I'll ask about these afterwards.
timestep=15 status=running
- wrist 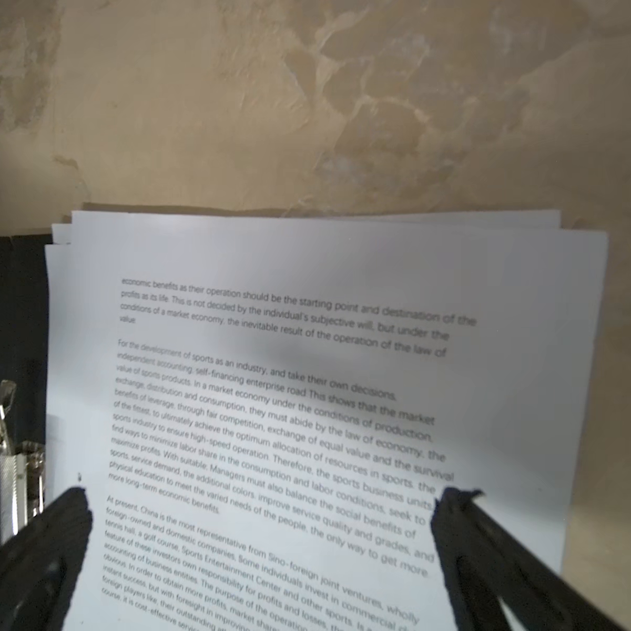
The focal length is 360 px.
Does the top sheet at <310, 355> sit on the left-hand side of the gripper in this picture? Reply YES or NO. NO
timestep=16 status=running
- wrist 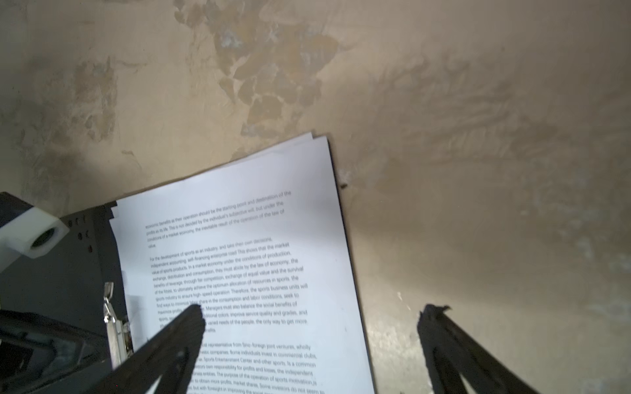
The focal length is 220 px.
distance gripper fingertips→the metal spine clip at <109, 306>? approximately 24.4 centimeters
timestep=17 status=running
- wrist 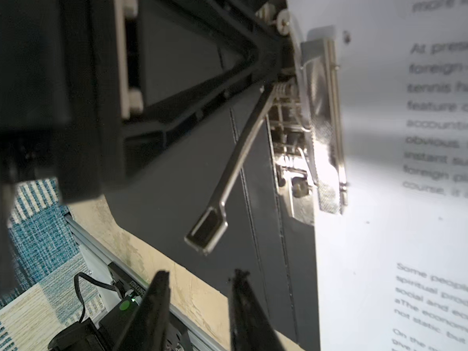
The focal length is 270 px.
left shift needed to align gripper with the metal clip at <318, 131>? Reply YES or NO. NO
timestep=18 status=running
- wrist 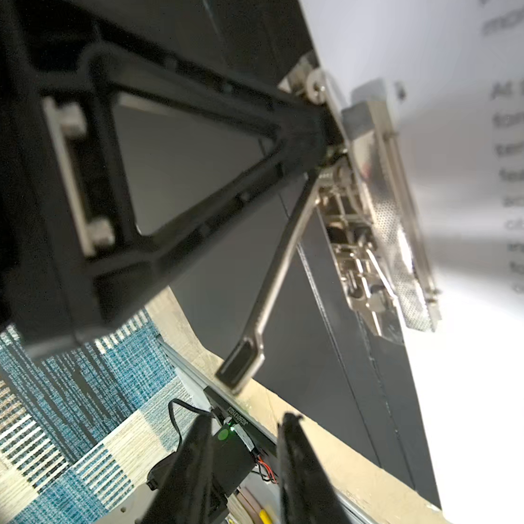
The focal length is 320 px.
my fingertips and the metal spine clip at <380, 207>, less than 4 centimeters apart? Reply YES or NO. NO
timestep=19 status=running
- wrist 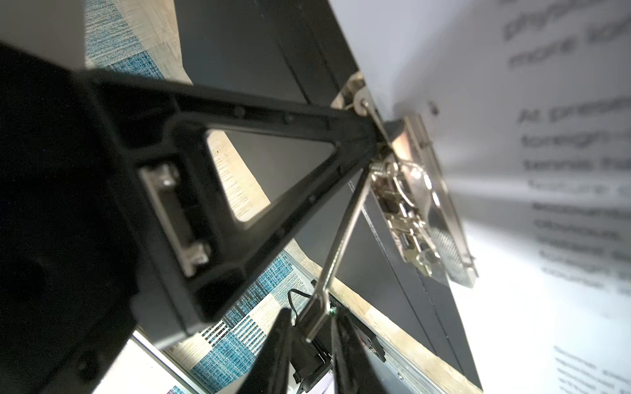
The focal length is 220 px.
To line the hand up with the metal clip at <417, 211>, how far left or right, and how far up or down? right 4.5 centimeters; up 4.1 centimeters
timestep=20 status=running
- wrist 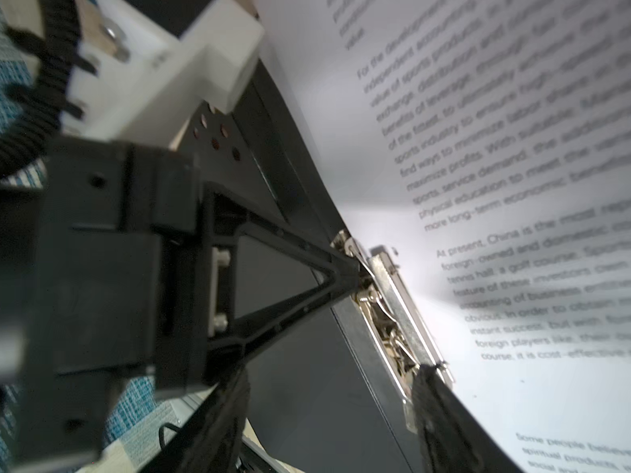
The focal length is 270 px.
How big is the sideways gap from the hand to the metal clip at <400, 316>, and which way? right 3.6 centimeters
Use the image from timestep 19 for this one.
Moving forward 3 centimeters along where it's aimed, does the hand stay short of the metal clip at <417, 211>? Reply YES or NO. NO
